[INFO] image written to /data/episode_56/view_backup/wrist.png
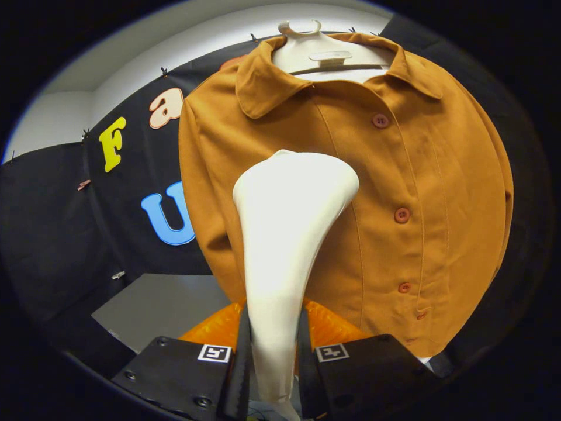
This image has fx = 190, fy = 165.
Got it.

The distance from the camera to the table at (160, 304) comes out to 13.4 inches.
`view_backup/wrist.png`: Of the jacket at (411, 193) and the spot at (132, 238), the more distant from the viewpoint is the spot at (132, 238).
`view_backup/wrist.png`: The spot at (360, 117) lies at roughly 5.7 inches from the camera.
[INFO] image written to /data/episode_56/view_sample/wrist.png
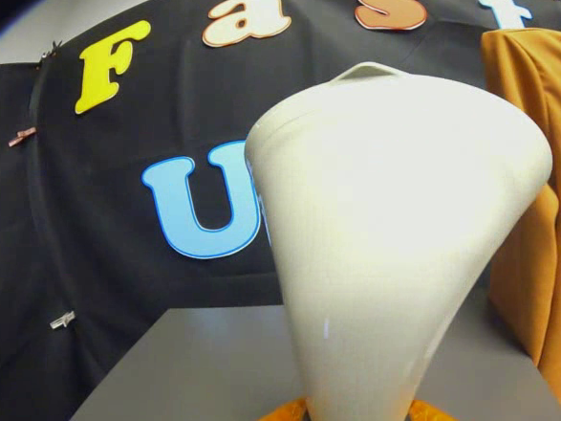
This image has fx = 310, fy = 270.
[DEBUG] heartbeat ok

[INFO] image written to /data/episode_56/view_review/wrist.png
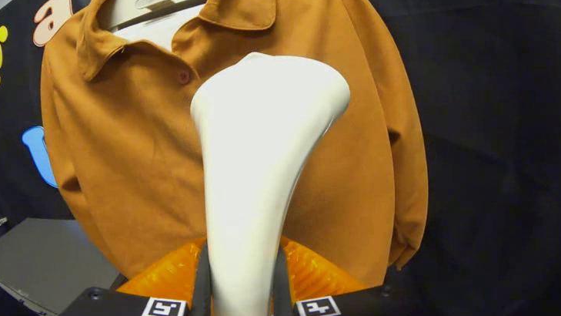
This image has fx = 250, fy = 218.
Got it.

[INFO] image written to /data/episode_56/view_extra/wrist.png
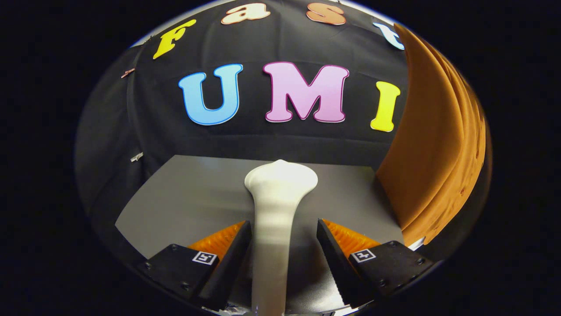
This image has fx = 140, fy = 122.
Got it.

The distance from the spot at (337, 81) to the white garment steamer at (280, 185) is 21.5 inches.
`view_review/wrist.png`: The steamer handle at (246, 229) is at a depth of 4.5 inches.
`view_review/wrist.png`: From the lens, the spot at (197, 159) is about 9.4 inches away.
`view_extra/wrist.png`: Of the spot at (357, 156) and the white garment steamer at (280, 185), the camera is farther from the spot at (357, 156).
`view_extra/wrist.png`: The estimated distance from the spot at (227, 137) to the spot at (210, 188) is 17.8 inches.
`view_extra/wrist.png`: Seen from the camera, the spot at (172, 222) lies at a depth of 6.3 inches.
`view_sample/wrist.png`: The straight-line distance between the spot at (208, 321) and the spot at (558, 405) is 18.7 inches.
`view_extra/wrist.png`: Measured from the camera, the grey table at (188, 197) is 8.4 inches away.
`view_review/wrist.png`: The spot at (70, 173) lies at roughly 9.2 inches from the camera.
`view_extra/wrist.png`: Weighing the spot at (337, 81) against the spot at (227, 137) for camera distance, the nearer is the spot at (337, 81).
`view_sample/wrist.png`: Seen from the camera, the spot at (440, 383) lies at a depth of 8.7 inches.
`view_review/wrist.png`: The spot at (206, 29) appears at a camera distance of 7.7 inches.
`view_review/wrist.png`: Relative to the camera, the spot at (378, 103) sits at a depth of 9.4 inches.
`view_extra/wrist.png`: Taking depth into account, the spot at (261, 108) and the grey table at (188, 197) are 18.9 inches apart.
